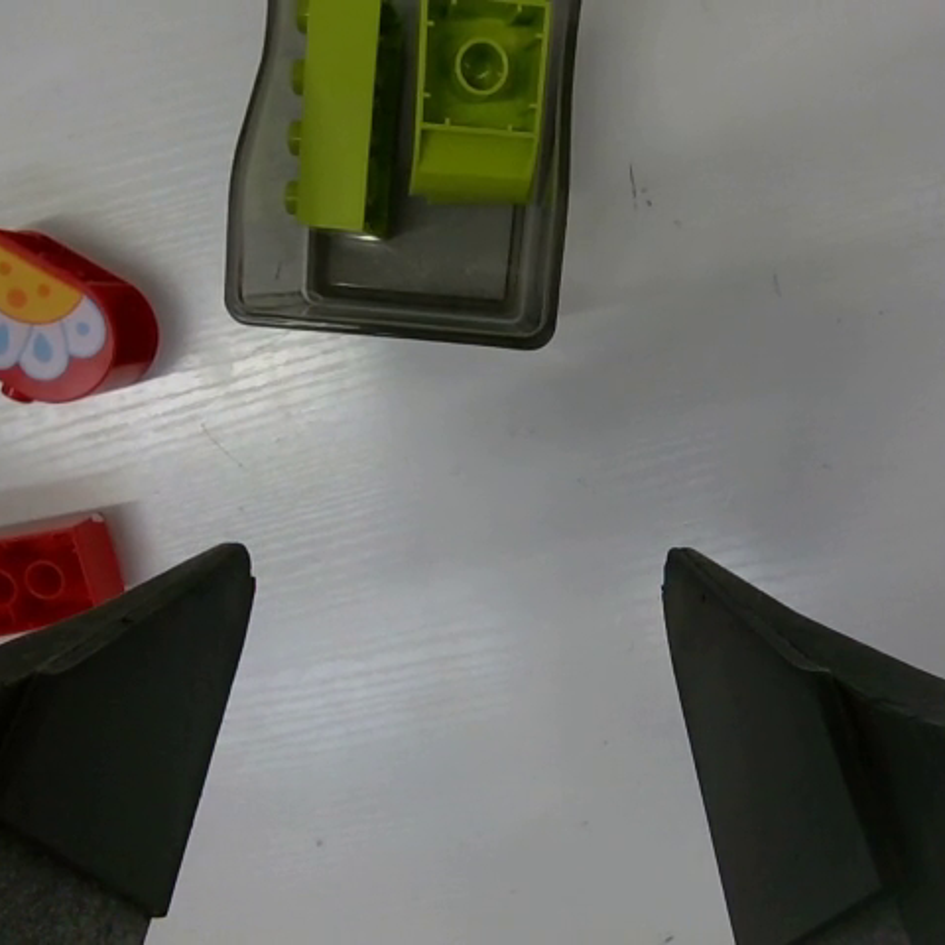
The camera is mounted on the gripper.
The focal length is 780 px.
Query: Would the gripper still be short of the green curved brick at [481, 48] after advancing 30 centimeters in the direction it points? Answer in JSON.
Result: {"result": false}
